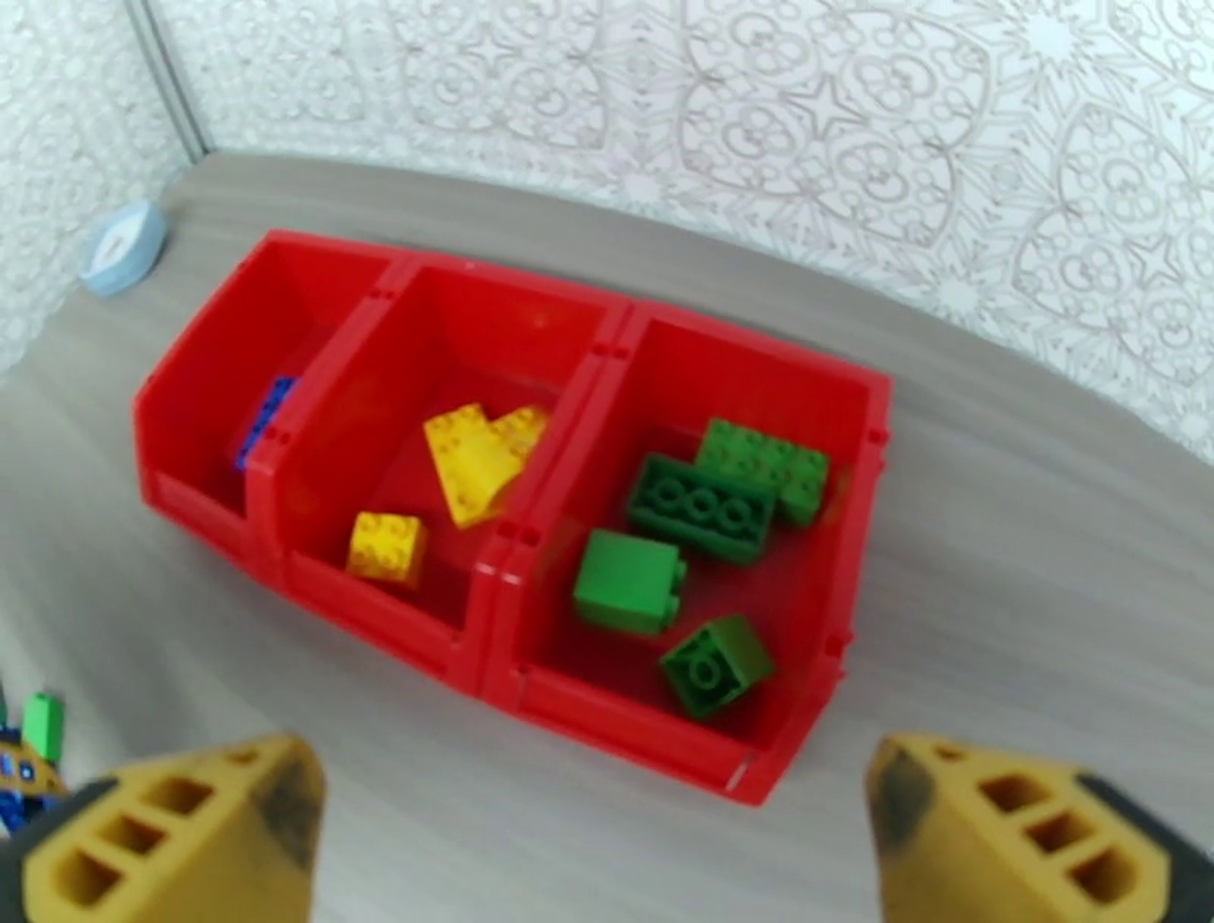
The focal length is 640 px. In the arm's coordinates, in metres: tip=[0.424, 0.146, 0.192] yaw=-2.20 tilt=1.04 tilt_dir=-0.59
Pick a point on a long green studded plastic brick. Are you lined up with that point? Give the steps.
Long green studded plastic brick: pixel (685, 504)
Spot straight below the gripper: (637, 807)
Error right in the picture ≈ 0.025 m
Error up in the picture ≈ 0.132 m
Picture right, in the arm's axes = (cos(yaw), sin(yaw)) = (cos(-2.20), sin(-2.20)) = (-0.589, -0.808)
Picture up, in the arm's axes = (-sin(yaw), cos(yaw)) = (0.808, -0.589)
Move = error right * picture right + error up * picture up = 0.025 * (-0.589, -0.808) + 0.132 * (0.808, -0.589) = (0.092, -0.098) m
Goal = tip + move = (0.424, 0.146) + (0.092, -0.098) = (0.516, 0.048) m
Length of the move = sqrt(0.092^2 + (-0.098)^2) = 0.134 m
Lined up (within 0.02 m)? 0.134 >= 0.02, so no
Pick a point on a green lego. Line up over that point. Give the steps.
Green lego: pixel (630, 579)
Spot straight below the gripper: (637, 807)
Error right in the picture ≈ 0.000 m
Error up in the picture ≈ 0.093 m
Picture right, in the arm's axes = (cos(yaw), sin(yaw)) = (cos(-2.20), sin(-2.20)) = (-0.589, -0.808)
Picture up, in the arm's axes = (-sin(yaw), cos(yaw)) = (0.808, -0.589)
Move = error right * picture right + error up * picture up = 0.000 * (-0.589, -0.808) + 0.093 * (0.808, -0.589) = (0.075, -0.055) m
Goal = tip + move = (0.424, 0.146) + (0.075, -0.055) = (0.499, 0.091) m
Length of the move = sqrt(0.075^2 + (-0.055)^2) = 0.093 m
Already lined up (within 0.02 m)? 0.093 >= 0.02, so no
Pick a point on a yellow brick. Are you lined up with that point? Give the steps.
Yellow brick: pixel (386, 539)
Spot straight below the gripper: (637, 807)
Error right in the picture ≈ -0.115 m
Error up in the picture ≈ 0.118 m
Picture right, in the arm's axes = (cos(yaw), sin(yaw)) = (cos(-2.20), sin(-2.20)) = (-0.589, -0.808)
Picture up, in the arm's axes = (-sin(yaw), cos(yaw)) = (0.808, -0.589)
Move = error right * picture right + error up * picture up = -0.115 * (-0.589, -0.808) + 0.118 * (0.808, -0.589) = (0.163, 0.023) m
Goal = tip + move = (0.424, 0.146) + (0.163, 0.023) = (0.587, 0.169) m
Length of the move = sqrt(0.163^2 + 0.023^2) = 0.165 m
Lined up (within 0.02 m)? 0.165 >= 0.02, so no
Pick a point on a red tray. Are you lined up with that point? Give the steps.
Red tray: pixel (393, 337)
Spot straight below the gripper: (637, 807)
Error right in the picture ≈ -0.114 m
Error up in the picture ≈ 0.209 m
Picture right, in the arm's axes = (cos(yaw), sin(yaw)) = (cos(-2.20), sin(-2.20)) = (-0.589, -0.808)
Picture up, in the arm's axes = (-sin(yaw), cos(yaw)) = (0.808, -0.589)
Move = error right * picture right + error up * picture up = -0.114 * (-0.589, -0.808) + 0.209 * (0.808, -0.589) = (0.236, -0.031) m
Goal = tip + move = (0.424, 0.146) + (0.236, -0.031) = (0.660, 0.115) m
Length of the move = sqrt(0.236^2 + (-0.031)^2) = 0.238 m
Lined up (within 0.02 m)? 0.238 >= 0.02, so no
